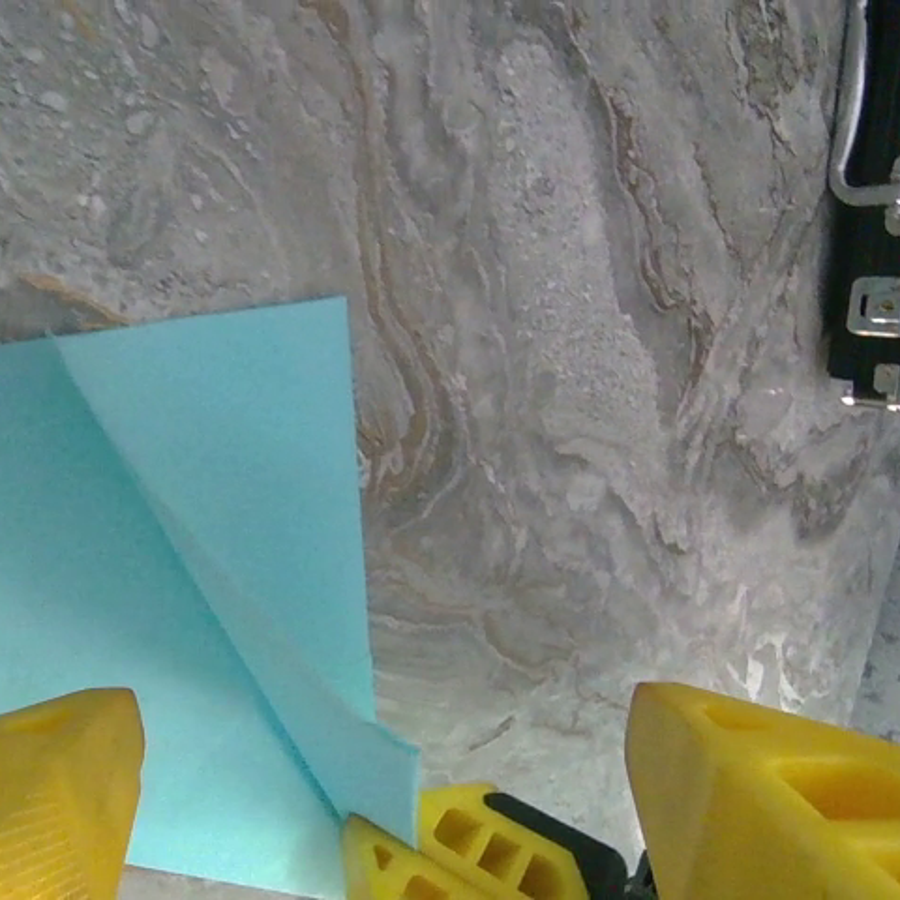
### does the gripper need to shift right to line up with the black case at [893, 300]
yes

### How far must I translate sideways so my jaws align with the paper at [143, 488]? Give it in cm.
left: 5.1 cm

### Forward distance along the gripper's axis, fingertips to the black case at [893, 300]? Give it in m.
roughly 0.274 m

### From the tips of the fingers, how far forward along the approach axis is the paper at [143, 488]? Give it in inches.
roughly 2.8 in

